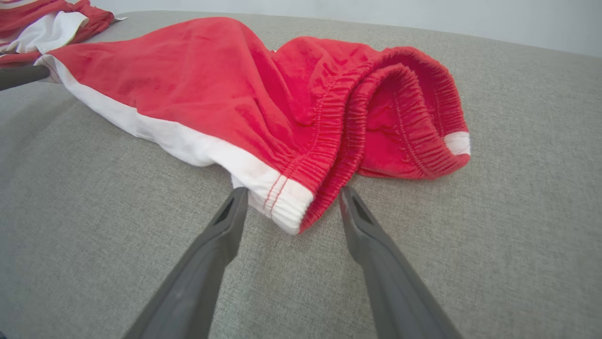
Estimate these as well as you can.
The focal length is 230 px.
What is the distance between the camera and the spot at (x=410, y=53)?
12.5 centimeters.
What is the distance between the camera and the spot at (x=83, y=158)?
17.7 centimeters.
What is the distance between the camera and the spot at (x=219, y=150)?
12.2 centimeters.
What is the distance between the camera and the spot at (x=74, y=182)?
16.7 centimeters.
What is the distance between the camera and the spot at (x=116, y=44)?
21.6 centimeters.
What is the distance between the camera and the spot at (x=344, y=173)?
12.5 centimeters.
